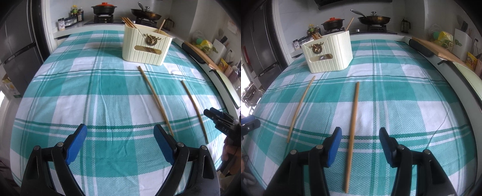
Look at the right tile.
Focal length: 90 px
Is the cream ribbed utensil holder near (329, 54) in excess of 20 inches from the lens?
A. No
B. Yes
A
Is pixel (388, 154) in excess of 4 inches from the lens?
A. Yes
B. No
B
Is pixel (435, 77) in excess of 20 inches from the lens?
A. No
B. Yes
A
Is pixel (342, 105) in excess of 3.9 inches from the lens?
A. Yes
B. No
A
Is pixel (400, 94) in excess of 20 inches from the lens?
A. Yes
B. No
B
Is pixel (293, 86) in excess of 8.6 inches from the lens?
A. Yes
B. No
A
